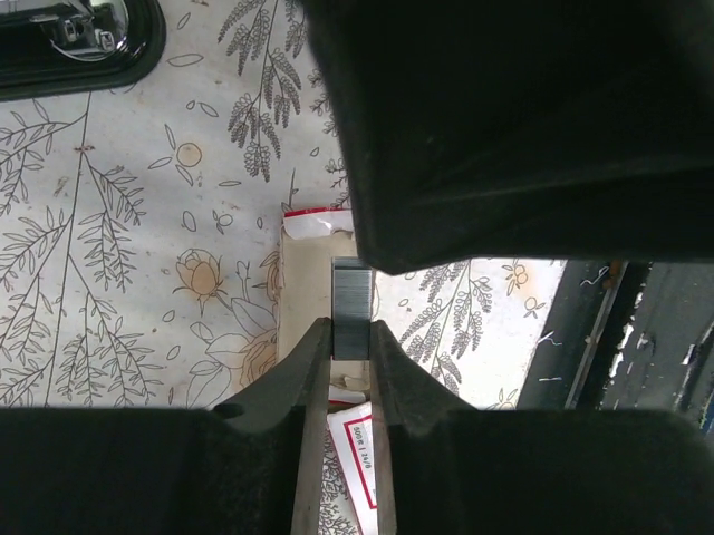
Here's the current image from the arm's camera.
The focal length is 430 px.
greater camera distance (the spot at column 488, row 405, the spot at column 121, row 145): The spot at column 488, row 405.
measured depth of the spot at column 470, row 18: 4 cm.
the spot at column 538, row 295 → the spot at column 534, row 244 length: 13 cm.
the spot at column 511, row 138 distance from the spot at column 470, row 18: 2 cm.
